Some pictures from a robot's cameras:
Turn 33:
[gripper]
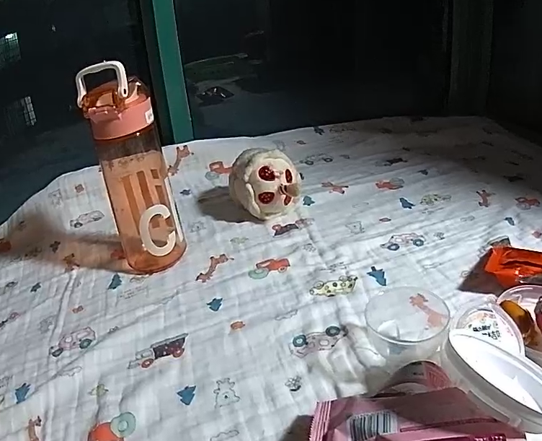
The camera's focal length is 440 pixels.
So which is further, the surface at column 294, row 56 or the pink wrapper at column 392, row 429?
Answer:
the surface at column 294, row 56
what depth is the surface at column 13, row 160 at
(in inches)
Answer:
about 24.3 inches
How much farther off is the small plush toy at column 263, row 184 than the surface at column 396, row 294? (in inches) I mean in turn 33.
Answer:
about 5.0 inches
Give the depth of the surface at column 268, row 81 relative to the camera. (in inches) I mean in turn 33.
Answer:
about 29.4 inches
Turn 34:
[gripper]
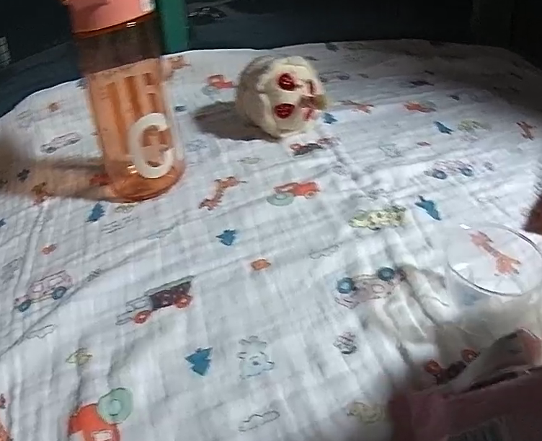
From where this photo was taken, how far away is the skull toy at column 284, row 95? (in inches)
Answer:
about 17.0 inches
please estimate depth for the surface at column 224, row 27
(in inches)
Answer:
about 24.1 inches
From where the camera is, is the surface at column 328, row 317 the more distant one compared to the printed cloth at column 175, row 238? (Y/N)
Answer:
N
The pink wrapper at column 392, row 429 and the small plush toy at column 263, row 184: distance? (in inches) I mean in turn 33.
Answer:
about 14.3 inches
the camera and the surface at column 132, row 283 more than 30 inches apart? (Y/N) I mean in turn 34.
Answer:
N
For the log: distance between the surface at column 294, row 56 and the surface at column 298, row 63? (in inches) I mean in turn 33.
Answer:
about 0.7 inches
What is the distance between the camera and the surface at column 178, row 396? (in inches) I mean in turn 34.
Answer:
about 9.1 inches
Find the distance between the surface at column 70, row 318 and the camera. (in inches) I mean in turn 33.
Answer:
about 17.5 inches
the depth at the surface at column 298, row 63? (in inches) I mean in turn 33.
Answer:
about 29.8 inches
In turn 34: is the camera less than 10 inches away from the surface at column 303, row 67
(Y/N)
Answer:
N
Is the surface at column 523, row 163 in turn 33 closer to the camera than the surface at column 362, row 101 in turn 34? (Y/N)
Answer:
N
